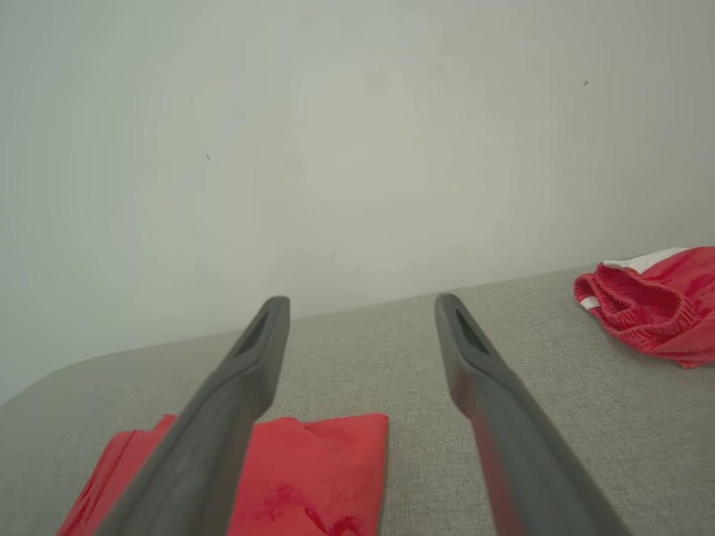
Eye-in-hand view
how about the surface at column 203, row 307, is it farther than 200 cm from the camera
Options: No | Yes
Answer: No
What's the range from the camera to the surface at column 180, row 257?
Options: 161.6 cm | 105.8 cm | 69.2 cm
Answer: 69.2 cm
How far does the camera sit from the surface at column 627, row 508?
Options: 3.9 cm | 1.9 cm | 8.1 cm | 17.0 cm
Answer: 17.0 cm
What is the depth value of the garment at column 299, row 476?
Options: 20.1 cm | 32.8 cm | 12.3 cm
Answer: 20.1 cm
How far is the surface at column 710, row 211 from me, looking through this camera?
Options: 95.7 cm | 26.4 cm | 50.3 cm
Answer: 50.3 cm
